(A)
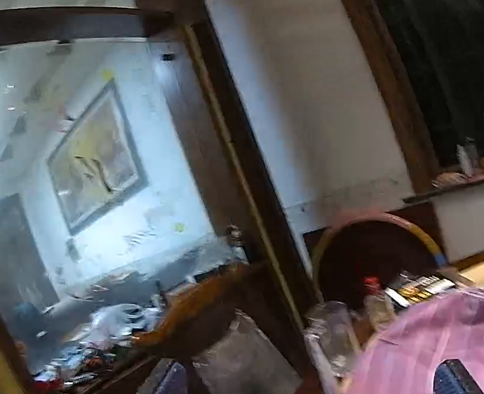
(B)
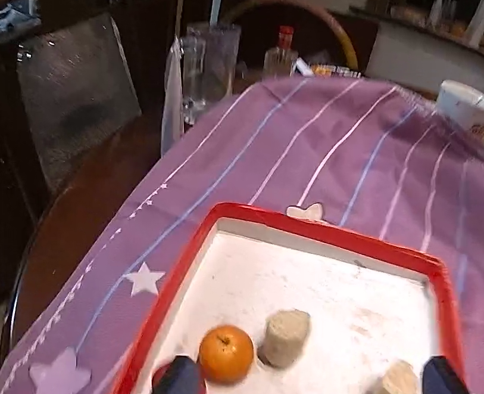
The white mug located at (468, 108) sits 0.5 m from the camera.
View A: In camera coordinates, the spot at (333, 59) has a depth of 1.9 m.
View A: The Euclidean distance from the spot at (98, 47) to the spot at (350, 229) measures 1.7 m.
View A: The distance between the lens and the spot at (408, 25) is 1.7 m.
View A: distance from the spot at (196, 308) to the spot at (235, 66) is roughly 1.8 m
